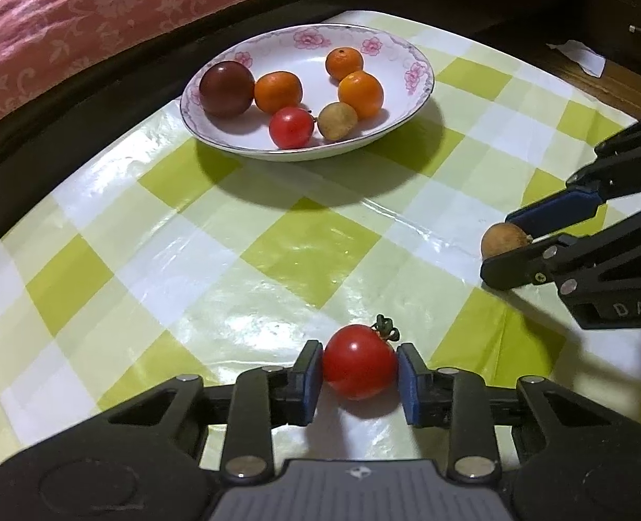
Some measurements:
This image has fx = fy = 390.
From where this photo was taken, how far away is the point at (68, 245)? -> 23.0 centimeters
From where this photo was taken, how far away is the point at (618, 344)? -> 15.5 centimeters
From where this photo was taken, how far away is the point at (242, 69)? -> 25.4 centimeters
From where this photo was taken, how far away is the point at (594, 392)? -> 14.5 centimeters
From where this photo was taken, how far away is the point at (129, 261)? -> 21.8 centimeters
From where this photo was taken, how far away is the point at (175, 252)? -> 22.0 centimeters
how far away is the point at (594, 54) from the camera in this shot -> 95.1 centimeters
